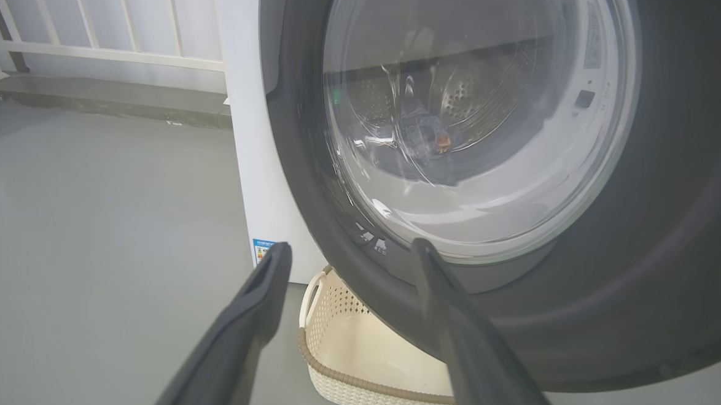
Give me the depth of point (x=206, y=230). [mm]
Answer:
777
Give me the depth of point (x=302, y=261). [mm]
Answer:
603
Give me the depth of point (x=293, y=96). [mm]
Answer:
386
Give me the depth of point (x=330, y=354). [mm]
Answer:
556
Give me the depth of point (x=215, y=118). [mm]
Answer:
1171
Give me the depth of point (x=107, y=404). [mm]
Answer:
451
